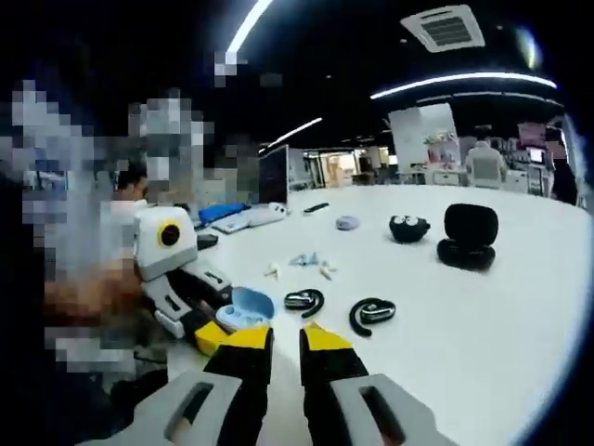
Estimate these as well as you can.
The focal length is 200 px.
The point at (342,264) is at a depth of 0.27 metres.
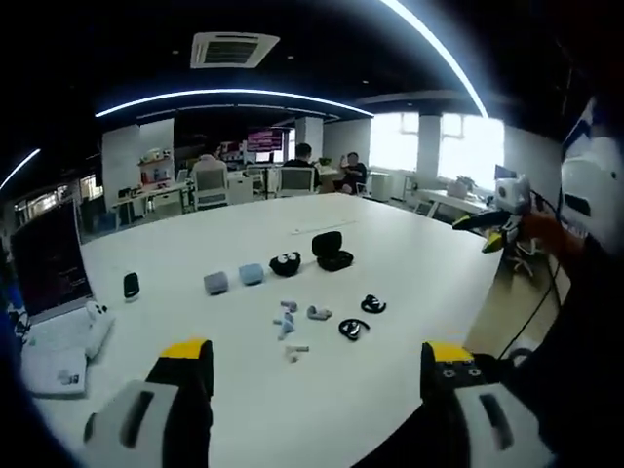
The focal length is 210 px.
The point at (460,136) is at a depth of 3.20 metres.
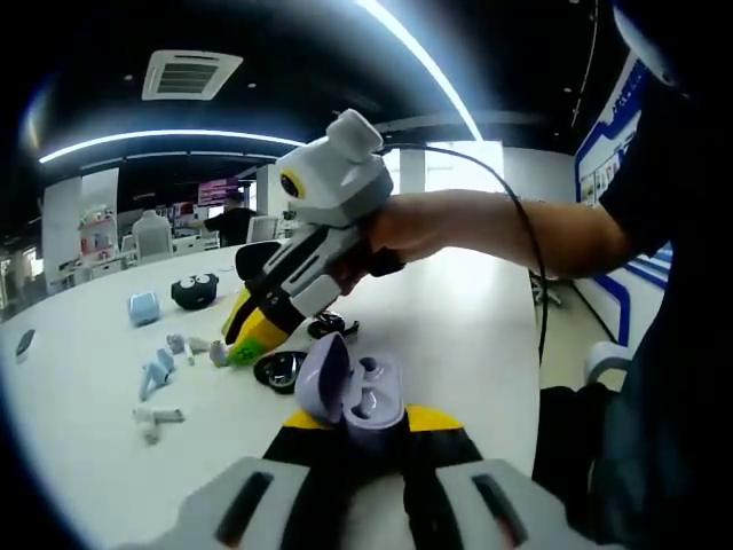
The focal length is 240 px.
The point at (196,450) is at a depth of 0.08 metres.
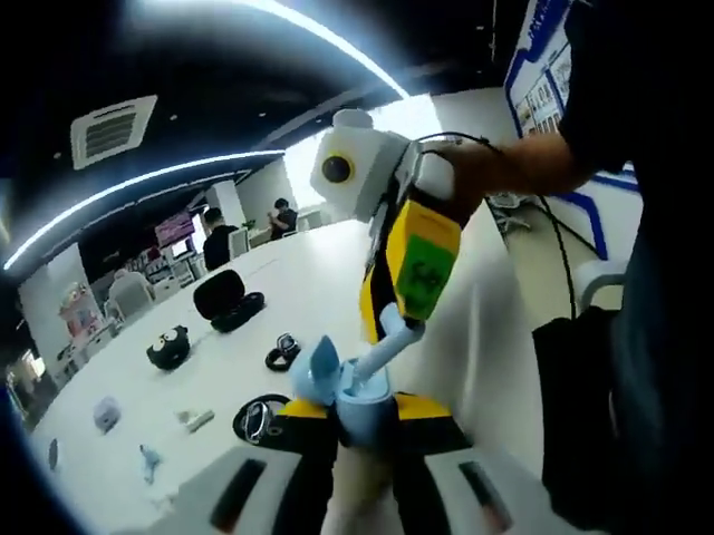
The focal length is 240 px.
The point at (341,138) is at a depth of 0.15 metres.
